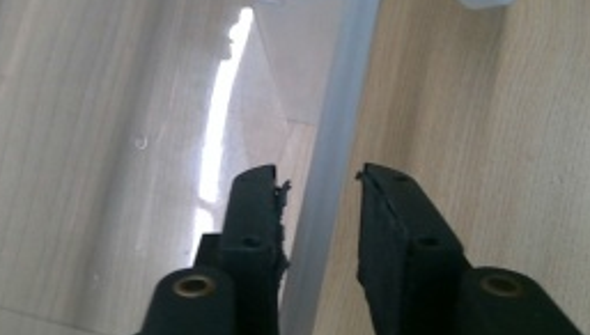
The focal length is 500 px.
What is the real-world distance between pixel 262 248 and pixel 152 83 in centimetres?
13.2

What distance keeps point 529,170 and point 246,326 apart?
13.8 centimetres

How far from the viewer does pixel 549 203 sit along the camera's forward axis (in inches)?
6.99

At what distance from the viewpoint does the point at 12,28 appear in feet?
0.646

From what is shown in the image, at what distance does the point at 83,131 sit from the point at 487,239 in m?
0.154

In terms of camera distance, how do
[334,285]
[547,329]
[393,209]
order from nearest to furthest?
[547,329] < [393,209] < [334,285]

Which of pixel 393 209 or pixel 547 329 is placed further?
pixel 393 209

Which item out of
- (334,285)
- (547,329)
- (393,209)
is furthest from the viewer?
(334,285)

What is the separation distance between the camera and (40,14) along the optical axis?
19.7cm

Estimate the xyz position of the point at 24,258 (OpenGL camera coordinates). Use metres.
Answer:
(-0.103, -0.034, -0.181)

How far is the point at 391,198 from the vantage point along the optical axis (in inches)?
3.62

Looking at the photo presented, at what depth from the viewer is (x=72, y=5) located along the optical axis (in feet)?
0.648

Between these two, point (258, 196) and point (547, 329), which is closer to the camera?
point (547, 329)

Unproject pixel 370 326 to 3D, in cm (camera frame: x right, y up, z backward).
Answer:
(2.6, -5.5, -17.2)

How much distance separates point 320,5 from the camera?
0.193 m

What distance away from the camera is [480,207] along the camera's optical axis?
17.8cm

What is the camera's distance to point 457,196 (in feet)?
0.587

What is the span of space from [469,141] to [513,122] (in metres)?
0.017

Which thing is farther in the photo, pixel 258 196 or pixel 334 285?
pixel 334 285

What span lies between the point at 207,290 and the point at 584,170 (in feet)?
0.517

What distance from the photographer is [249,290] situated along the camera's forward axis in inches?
3.04

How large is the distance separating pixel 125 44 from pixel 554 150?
0.541 ft

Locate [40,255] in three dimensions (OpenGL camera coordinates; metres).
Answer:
(-0.096, -0.033, -0.181)
